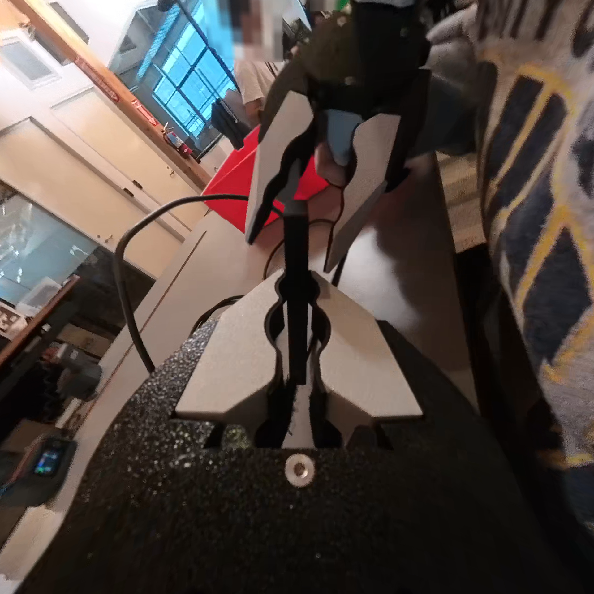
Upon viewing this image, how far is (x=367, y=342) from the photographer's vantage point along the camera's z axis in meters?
0.086

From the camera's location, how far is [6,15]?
10.282ft

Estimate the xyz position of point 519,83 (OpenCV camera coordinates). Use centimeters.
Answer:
(10.0, -9.6, 11.2)

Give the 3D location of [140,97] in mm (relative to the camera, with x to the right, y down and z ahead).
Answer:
(-2748, -3491, 4370)

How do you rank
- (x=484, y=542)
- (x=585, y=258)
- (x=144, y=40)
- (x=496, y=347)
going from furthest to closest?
(x=144, y=40), (x=496, y=347), (x=585, y=258), (x=484, y=542)

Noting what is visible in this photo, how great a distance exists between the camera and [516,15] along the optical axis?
0.374 ft

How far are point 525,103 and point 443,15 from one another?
127.91 inches

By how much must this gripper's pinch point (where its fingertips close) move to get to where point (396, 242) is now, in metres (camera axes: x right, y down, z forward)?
(0.086, -0.032, 0.065)

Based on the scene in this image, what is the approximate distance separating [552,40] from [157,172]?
5553 millimetres

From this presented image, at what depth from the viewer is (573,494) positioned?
0.084 meters

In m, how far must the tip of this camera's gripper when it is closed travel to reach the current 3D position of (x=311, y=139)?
0.094

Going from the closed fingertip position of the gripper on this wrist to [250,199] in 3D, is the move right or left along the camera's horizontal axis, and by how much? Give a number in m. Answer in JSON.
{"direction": "left", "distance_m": 0.032}

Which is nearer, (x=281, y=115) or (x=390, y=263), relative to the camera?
(x=281, y=115)

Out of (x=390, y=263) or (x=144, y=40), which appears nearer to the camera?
(x=390, y=263)

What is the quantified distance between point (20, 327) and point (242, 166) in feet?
8.762

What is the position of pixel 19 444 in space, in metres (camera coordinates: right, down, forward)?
(-0.491, 0.261, 0.442)

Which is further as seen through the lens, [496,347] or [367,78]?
[367,78]

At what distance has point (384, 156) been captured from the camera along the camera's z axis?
5.90 inches

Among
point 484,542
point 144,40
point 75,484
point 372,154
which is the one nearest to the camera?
point 484,542

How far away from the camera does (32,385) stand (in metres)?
1.288

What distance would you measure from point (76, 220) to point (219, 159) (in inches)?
89.78

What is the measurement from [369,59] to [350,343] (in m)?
0.176

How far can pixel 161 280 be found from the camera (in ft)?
2.323

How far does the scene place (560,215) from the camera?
0.266ft

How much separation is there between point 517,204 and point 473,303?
2.54 inches

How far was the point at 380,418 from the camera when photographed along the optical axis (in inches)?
2.48

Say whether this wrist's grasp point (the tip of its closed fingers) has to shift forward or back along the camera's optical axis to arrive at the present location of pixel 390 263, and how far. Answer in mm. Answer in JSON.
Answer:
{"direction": "forward", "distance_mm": 54}
